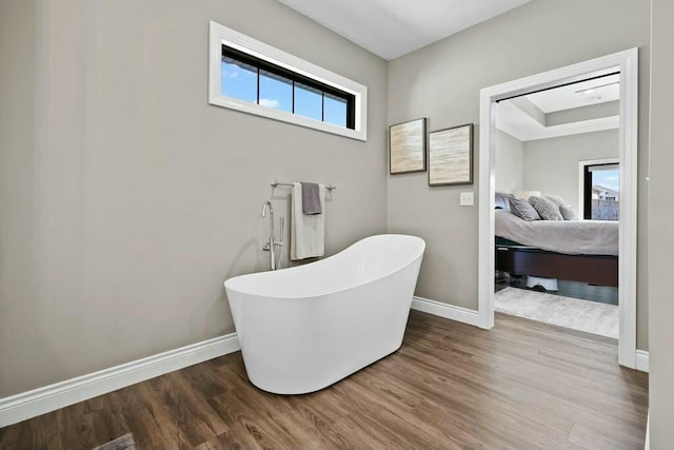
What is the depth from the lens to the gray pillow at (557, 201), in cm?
539.5
